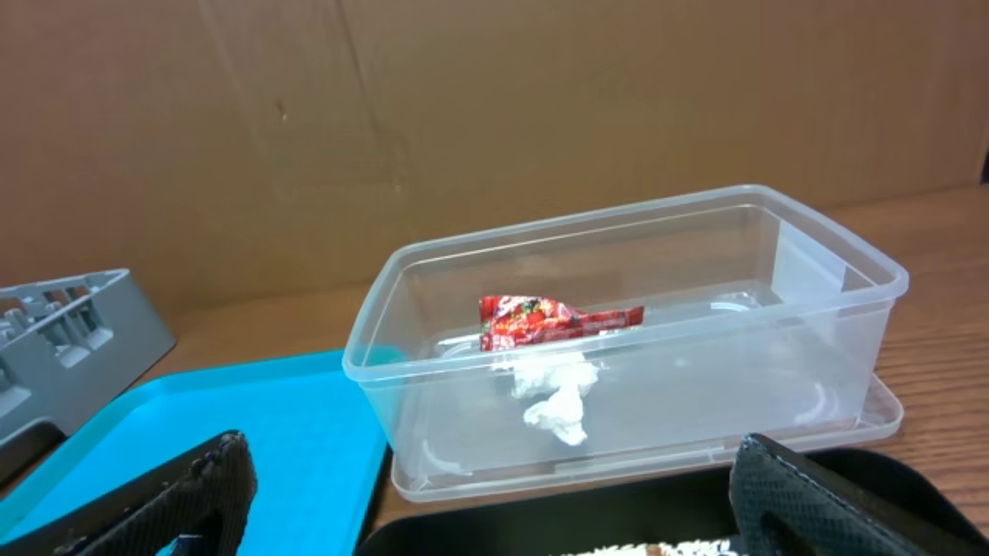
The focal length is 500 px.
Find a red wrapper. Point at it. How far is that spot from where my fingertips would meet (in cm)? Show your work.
Where the fingertips would meet: pixel (489, 460), depth: about 9.5 cm
Red wrapper: pixel (523, 322), depth: about 41.5 cm
Ahead = object depth - fingertip depth = 41.5 - 9.5 = 32.0 cm
Right of the fingertips: about 2.7 cm
Down from the fingertips: about 0.3 cm
Straight-line distance = sqrt(ahead^2 + right^2 + down^2) = sqrt(32.0^2 + 2.7^2 + 0.3^2) = 32.1 cm
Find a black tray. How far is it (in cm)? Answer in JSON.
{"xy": [668, 508], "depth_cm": 25.3}
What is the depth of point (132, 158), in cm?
60.0
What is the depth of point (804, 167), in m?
0.562
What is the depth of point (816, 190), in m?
0.574
